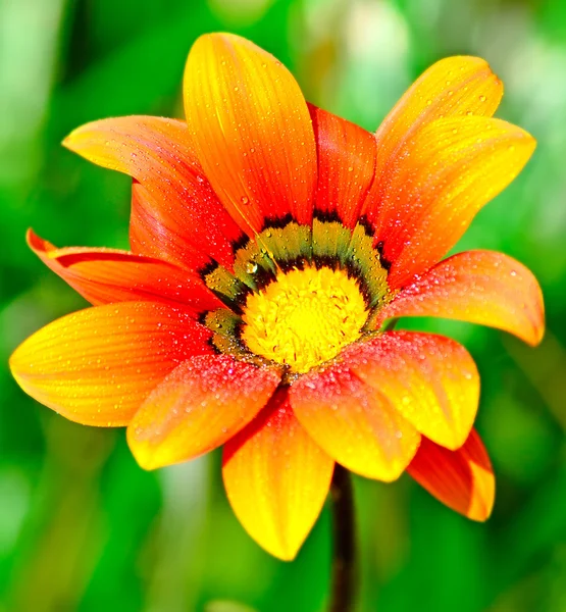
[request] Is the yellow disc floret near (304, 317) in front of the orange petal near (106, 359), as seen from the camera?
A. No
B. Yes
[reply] A. No
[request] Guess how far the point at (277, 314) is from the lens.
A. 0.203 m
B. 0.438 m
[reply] A. 0.203 m
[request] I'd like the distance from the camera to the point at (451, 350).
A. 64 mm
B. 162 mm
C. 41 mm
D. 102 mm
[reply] B. 162 mm
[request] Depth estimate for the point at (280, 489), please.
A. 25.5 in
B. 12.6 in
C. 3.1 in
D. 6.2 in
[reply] D. 6.2 in
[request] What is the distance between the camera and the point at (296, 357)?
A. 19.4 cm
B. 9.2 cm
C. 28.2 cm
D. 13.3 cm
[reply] A. 19.4 cm
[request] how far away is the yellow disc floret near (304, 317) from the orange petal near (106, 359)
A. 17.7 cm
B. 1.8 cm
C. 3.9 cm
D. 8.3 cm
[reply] C. 3.9 cm
